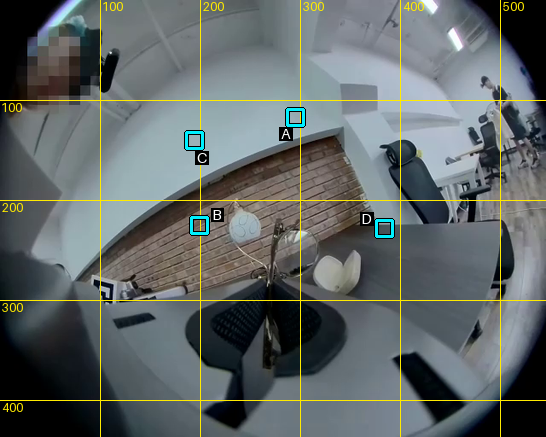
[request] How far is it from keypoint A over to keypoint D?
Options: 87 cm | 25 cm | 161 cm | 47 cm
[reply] 87 cm
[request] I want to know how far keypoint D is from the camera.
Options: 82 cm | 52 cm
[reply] 52 cm
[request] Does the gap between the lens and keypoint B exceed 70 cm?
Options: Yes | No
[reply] Yes
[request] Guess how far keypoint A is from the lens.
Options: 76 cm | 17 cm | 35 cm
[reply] 76 cm
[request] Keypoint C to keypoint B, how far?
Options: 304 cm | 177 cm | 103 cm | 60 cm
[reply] 60 cm
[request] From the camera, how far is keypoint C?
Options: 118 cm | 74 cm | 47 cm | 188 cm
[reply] 74 cm
